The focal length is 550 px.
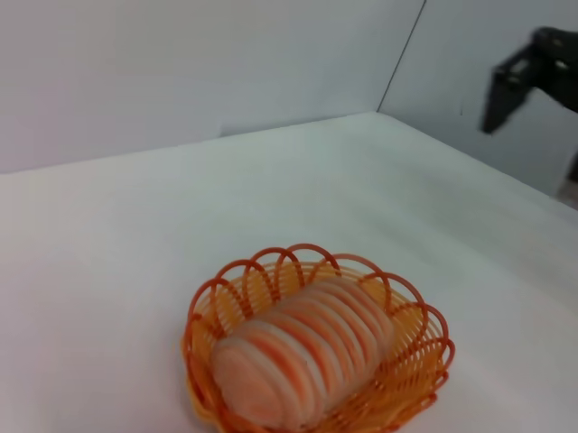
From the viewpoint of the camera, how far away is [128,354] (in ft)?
0.994

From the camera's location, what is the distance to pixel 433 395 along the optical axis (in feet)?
0.903

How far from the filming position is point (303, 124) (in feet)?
2.336

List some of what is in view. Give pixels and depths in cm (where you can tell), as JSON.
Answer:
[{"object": "basket", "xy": [432, 354], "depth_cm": 32.5}, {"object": "table", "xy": [361, 171], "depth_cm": 63.2}, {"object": "bread", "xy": [307, 352]}]

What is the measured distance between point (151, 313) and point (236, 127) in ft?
1.033

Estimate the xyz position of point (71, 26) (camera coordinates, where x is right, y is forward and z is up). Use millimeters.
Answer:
(-148, 389, 135)

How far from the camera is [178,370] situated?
304 mm

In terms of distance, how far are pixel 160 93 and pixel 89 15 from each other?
0.339 ft

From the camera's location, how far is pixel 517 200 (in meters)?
0.705

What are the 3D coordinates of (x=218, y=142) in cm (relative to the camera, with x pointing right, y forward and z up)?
(-6.8, 58.2, 8.1)

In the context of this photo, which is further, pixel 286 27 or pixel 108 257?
pixel 286 27

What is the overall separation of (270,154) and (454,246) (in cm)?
21.4

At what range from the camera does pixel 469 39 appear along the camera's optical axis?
777mm

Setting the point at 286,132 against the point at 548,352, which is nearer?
the point at 548,352

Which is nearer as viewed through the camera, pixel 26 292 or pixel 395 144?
pixel 26 292

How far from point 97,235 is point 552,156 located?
2.118 feet

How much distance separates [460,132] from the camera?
0.824 meters

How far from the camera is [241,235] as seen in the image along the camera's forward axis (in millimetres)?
439
